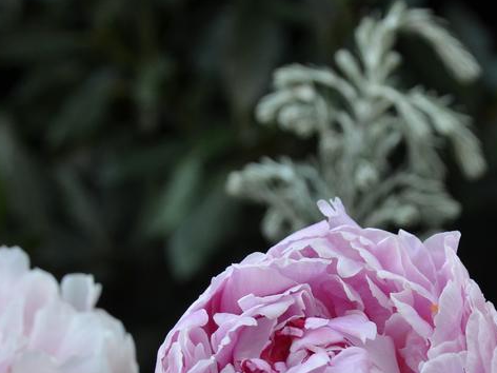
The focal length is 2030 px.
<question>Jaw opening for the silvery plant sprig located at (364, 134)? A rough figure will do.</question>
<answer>6 centimeters</answer>
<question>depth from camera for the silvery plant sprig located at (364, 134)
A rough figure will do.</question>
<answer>61 centimeters</answer>
